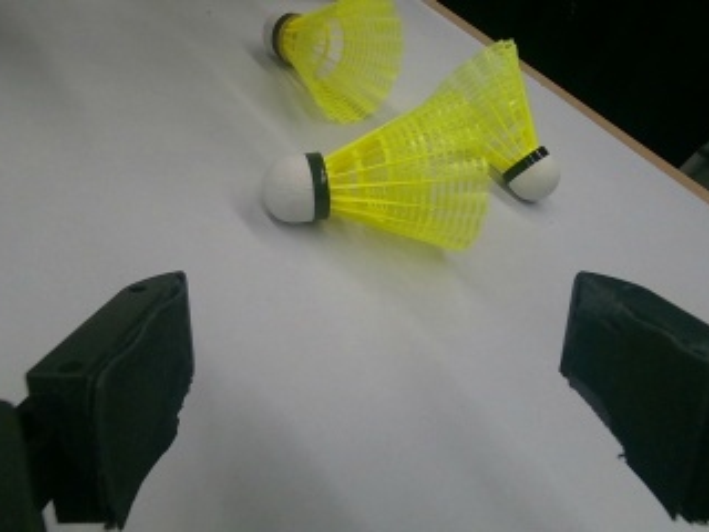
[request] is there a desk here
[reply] Yes.
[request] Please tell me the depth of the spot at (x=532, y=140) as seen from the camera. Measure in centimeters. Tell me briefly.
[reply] Somewhere near 26.2 cm.
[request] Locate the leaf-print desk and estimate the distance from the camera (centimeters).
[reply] I can't find the leaf-print desk in this picture.
